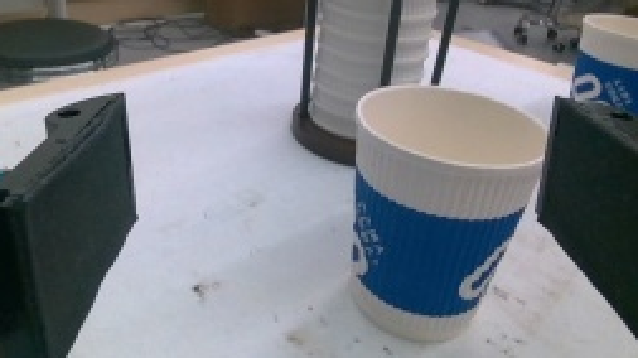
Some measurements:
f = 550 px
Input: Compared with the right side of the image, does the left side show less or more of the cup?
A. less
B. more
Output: A
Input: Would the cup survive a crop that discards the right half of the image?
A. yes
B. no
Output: B
